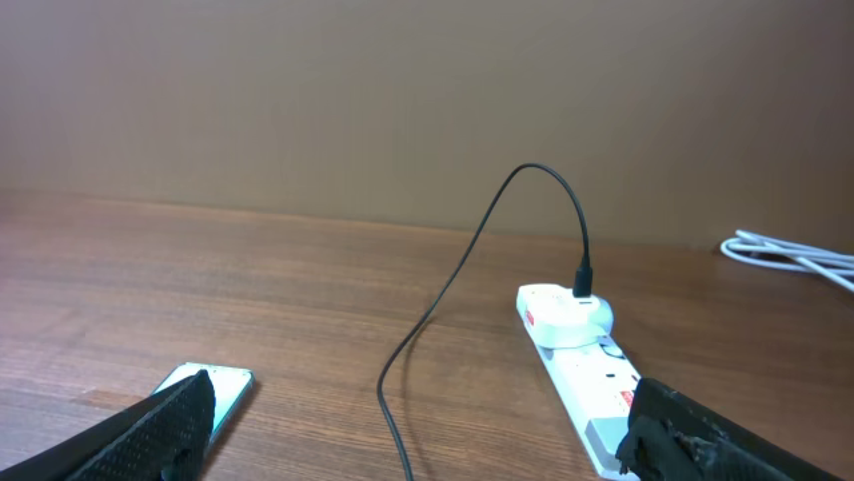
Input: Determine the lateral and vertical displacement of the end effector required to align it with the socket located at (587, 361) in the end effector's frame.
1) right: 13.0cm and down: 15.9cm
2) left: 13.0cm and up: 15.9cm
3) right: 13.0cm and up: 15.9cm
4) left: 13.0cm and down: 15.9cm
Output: 1) right: 13.0cm and down: 15.9cm
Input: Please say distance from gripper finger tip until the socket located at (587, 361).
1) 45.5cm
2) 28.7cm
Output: 2) 28.7cm
